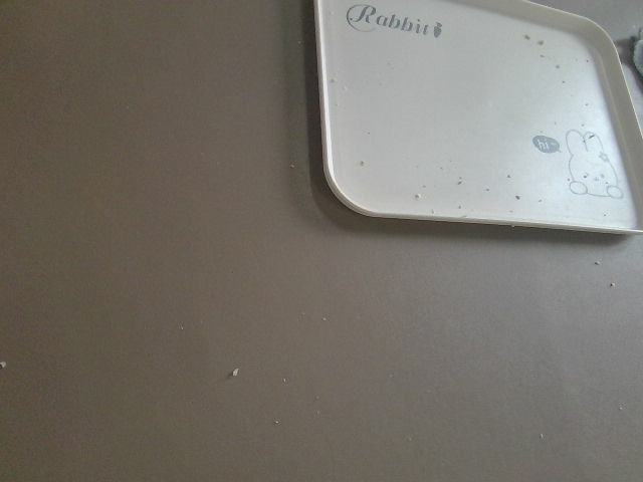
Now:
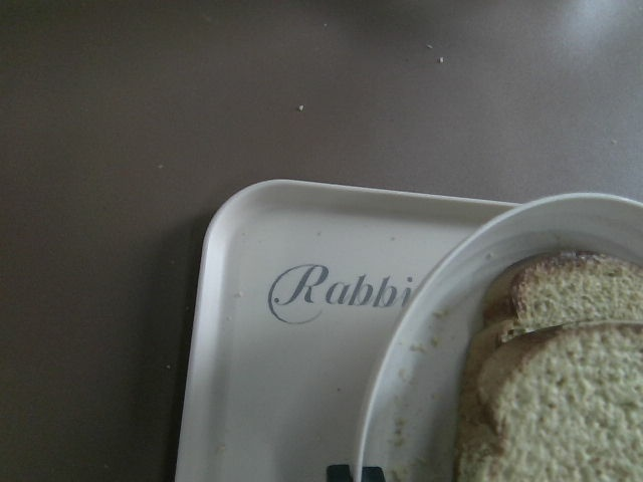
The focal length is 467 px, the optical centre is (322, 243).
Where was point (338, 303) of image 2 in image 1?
[382, 26]
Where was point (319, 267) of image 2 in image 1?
[370, 7]
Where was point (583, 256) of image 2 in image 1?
out of view
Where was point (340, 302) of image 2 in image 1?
[383, 26]
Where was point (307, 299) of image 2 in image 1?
[366, 22]
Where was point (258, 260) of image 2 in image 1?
out of view
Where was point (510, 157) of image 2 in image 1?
out of view
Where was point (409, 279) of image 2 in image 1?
[417, 20]
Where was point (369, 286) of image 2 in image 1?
[397, 20]
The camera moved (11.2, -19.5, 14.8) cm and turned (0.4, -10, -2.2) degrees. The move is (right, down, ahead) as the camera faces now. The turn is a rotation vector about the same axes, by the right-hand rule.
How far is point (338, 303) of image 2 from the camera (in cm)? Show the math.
In image 1: (382, 26)
Lens distortion: small
Without the rotation = (382, 26) rotated by (-0.4, 10, 2.2) degrees = (476, 25)
Shift in y = 25 - 303 = -278 px
Pixels from centre = 25 - 243 = -218 px
Depth = (focal length * move down - pixels from centre * move ahead) / shift = (467 * (-19.5) - (-218) * 14.8) / (-278) = (-9106.5 - (-3226.4)) / (-278) = -5880.1 / (-278) = 21.2 cm
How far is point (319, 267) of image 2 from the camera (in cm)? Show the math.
In image 1: (370, 7)
Lens distortion: small
Without the rotation = (370, 7) rotated by (-0.4, 10, 2.2) degrees = (464, 6)
Shift in y = 6 - 267 = -261 px
Pixels from centre = 6 - 243 = -237 px
Depth = (focal length * move down - pixels from centre * move ahead) / shift = (467 * (-19.5) - (-237) * 14.8) / (-261) = (-9106.5 - (-3507.6)) / (-261) = -5598.9 / (-261) = 21.5 cm
